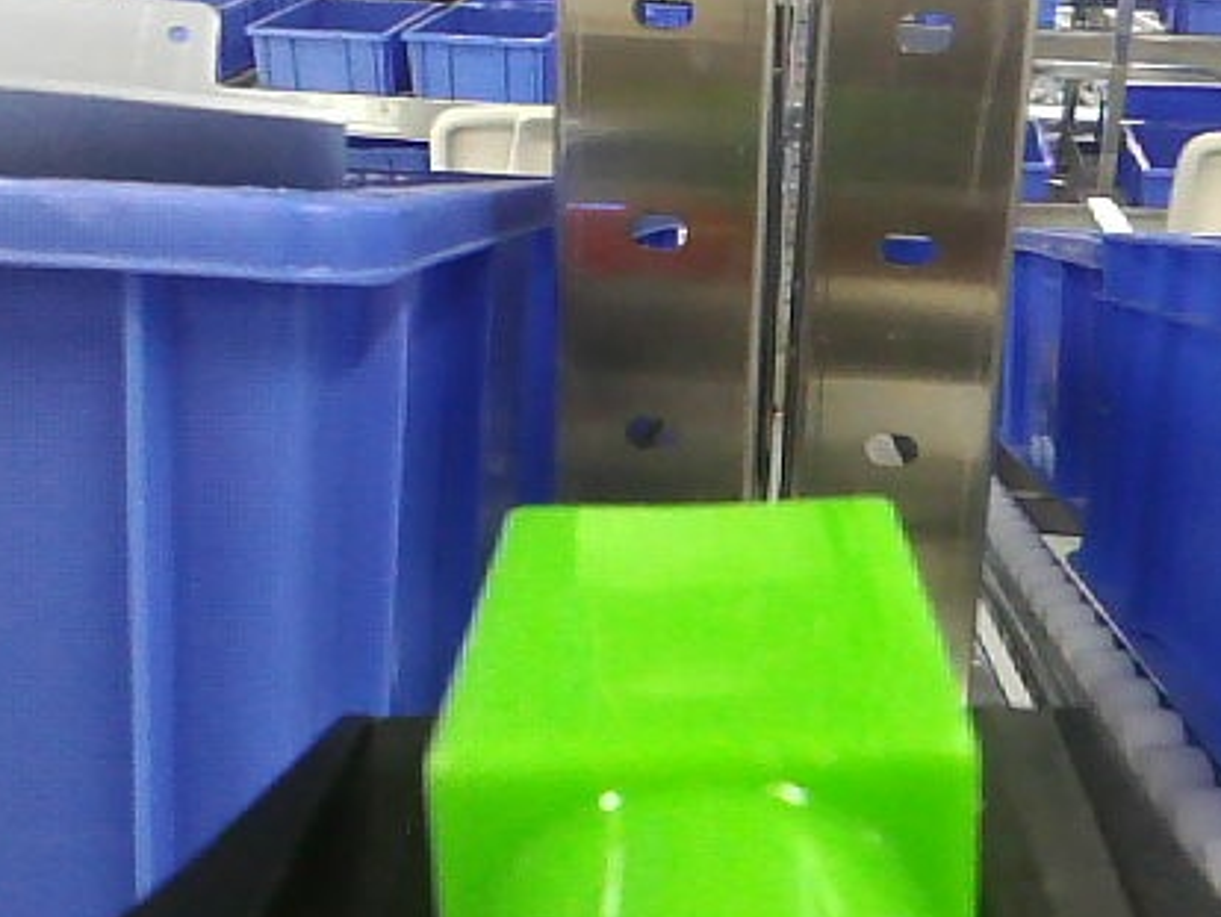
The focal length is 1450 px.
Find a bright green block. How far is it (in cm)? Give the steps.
Pixel: (709, 794)
Edge pixels: (436, 838), (978, 830)
Span in the image = sqrt((978 - 436)**2 + (838 - 830)**2) = 542 px
Real span ~ 3.1 cm
Depth = focal length * real span / span in the image = 1450 * 3.1 / 542 = 8.3 cm
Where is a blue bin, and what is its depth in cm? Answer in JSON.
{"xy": [151, 464], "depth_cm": 25.1}
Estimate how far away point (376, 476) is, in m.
0.28
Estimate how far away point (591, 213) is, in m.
0.32
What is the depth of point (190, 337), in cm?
25.2
